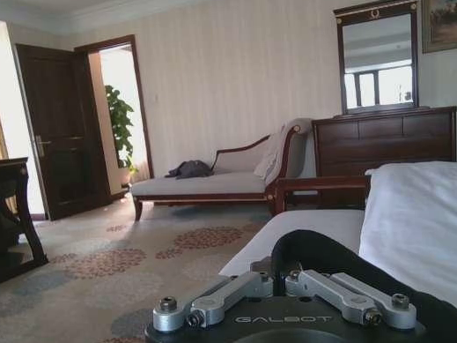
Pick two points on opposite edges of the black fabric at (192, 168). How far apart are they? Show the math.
Physical size ~ 48.0 cm
Endpoints: (169, 171), (210, 167)
Size in pixels = sqrt((210 - 169)**2 + (171 - 167)**2) = 41 px
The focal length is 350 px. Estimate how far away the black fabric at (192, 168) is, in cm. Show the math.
Distance from the camera = focal length * physical size / size in pixels = 350 * 48.0 / 41 = 409.8 cm
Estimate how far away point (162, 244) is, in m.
2.779
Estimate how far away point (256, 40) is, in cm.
361.1
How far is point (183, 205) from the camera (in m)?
4.158
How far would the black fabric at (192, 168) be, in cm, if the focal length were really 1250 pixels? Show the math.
Distance from the camera = focal length * physical size / size in pixels = 1250 * 48.0 / 41 = 1463.4 cm
